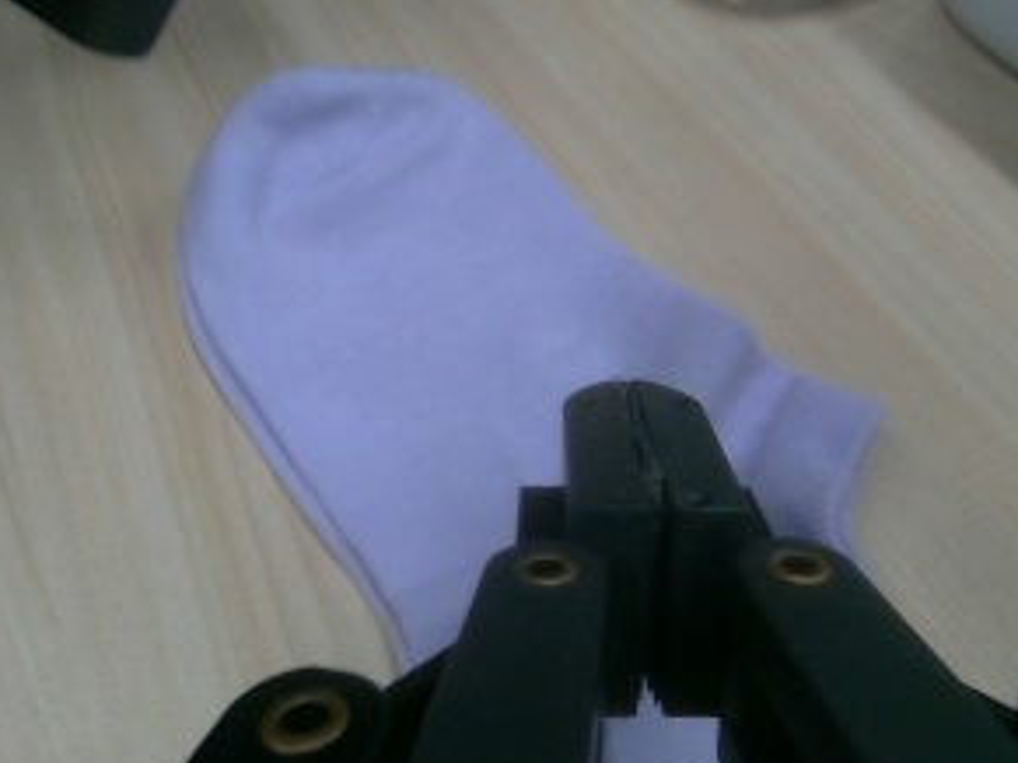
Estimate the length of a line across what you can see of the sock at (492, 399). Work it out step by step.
True size ≈ 9.2 cm
Edge pixels: (356, 576), (615, 241)
Size in the image = sqrt((615 - 356)^2 + (576 - 241)^2) = 423 px
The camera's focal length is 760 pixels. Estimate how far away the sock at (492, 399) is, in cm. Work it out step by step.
Depth = focal length * true size / size in the image = 760 * 9.2 / 423 = 16.5 cm
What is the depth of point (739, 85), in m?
0.203
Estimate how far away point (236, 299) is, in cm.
16.4
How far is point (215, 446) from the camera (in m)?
0.150
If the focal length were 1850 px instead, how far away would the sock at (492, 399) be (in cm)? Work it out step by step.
Depth = focal length * true size / size in the image = 1850 * 9.2 / 423 = 40.2 cm
